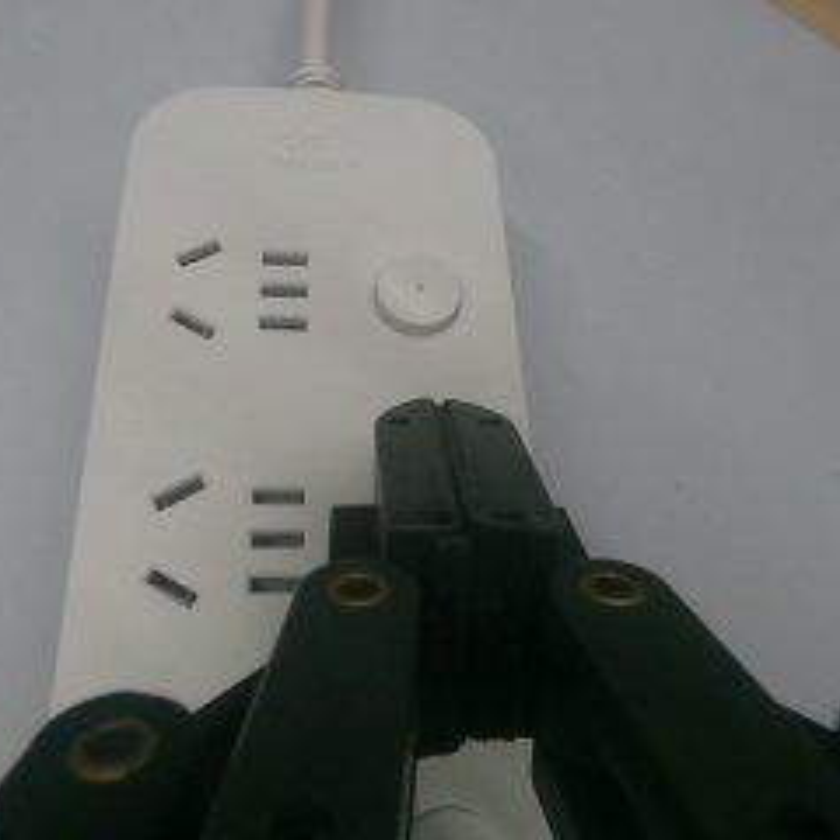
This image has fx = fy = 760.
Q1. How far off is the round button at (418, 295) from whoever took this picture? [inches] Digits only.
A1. 5.0

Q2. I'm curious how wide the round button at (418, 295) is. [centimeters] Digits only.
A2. 1.4

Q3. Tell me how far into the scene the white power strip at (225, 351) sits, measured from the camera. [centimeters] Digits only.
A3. 12.0

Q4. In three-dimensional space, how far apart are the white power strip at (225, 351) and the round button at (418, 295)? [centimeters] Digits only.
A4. 3.3

